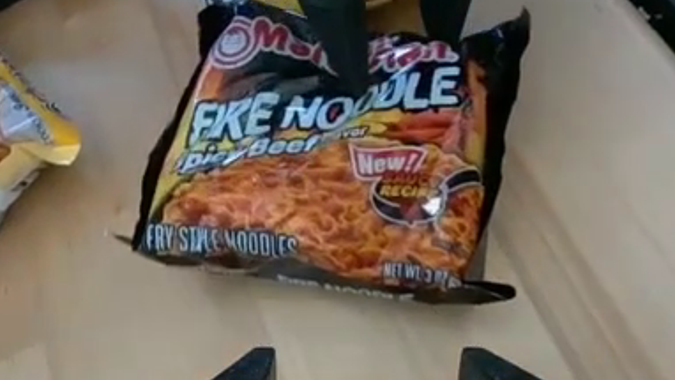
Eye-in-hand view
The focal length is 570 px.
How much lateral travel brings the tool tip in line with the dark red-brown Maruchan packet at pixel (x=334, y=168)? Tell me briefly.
Roughly 0.1 inches left.
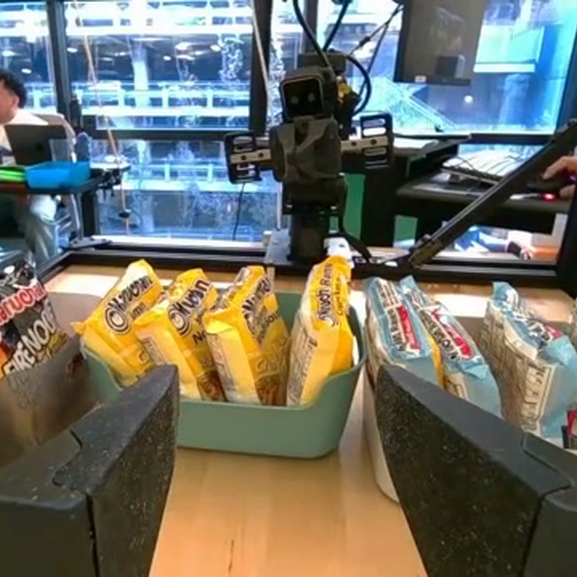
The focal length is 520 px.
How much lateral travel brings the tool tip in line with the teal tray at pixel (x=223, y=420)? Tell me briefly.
Roughly 0.5 inches left.
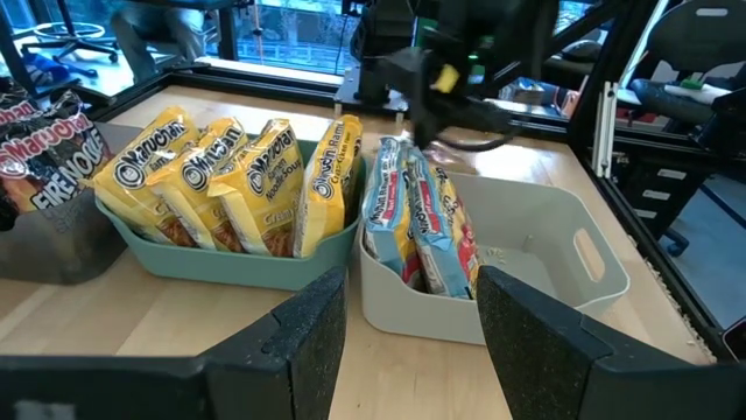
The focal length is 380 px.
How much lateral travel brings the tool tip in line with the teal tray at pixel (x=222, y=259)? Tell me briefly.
Roughly 5.2 inches left.
